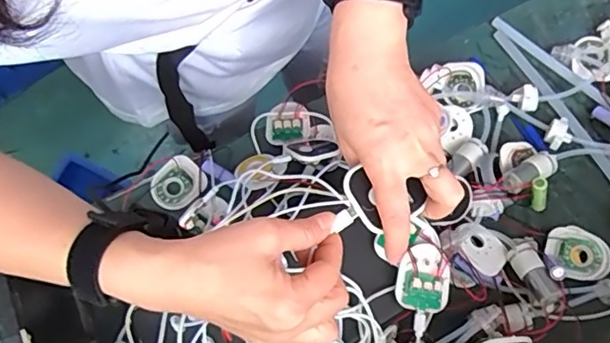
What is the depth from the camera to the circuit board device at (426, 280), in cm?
48.2
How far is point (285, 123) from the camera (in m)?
0.609
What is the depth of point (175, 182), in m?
0.584
